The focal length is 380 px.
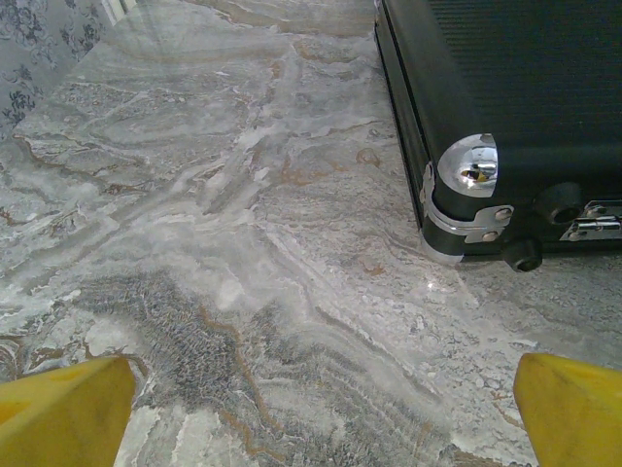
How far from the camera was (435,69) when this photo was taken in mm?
152

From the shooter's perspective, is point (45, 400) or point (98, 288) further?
point (98, 288)

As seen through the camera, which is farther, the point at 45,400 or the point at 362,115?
the point at 362,115

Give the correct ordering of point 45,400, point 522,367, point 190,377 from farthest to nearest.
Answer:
1. point 190,377
2. point 522,367
3. point 45,400

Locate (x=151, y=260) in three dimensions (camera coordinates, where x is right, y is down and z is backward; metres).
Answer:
(-0.080, 0.013, -0.184)

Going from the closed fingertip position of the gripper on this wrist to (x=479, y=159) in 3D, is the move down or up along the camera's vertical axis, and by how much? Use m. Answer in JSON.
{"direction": "up", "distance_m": 0.060}

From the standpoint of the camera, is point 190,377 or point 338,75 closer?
point 190,377

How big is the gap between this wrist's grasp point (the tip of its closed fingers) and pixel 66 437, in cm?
5.3

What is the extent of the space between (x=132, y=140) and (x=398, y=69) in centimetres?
16.7

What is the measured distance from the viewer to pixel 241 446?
134 millimetres

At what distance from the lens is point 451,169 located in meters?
0.132

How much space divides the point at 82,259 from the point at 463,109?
0.184 m

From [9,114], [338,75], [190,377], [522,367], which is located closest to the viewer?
[522,367]

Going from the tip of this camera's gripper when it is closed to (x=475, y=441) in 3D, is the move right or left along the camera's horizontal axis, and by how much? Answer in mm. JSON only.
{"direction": "right", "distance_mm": 54}

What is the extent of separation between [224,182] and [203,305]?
7.6 cm

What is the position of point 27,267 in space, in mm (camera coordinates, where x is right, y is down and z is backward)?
(-142, 16, -185)

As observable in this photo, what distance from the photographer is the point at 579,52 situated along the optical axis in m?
0.151

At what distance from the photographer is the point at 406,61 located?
176 millimetres

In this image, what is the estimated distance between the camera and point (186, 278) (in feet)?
0.579

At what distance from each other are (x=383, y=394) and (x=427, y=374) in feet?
0.062

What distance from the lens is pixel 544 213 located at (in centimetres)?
12.9

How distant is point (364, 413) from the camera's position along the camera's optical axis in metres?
0.138

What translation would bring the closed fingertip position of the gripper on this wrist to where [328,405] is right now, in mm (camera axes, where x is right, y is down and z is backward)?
(4, 28, -48)

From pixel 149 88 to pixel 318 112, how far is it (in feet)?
0.424

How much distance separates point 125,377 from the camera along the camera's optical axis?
9.2cm

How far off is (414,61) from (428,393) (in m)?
0.136

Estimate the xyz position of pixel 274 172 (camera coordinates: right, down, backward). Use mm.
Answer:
(-23, -35, -215)
